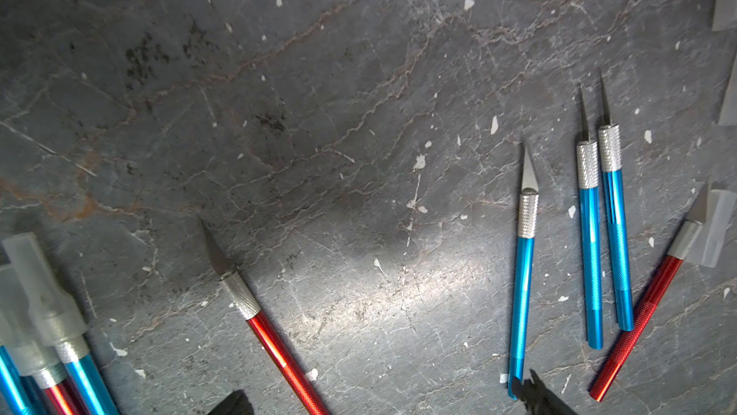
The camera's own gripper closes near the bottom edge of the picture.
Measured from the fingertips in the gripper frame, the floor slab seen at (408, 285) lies 0.9 cm right, 0.7 cm up and 5.9 cm forward.
